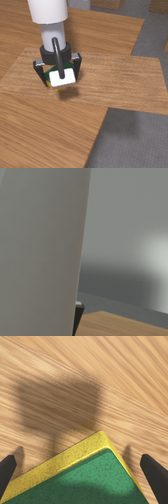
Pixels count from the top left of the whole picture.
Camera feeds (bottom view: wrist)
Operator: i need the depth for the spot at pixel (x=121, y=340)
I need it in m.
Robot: 0.08 m.
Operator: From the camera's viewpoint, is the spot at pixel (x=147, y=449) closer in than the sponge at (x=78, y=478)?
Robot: Nope.
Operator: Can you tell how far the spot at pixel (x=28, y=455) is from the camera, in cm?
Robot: 11 cm.
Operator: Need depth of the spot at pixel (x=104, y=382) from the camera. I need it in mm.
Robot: 88 mm.
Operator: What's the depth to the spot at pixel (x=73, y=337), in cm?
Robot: 8 cm.
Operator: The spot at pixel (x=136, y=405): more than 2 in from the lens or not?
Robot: Yep.
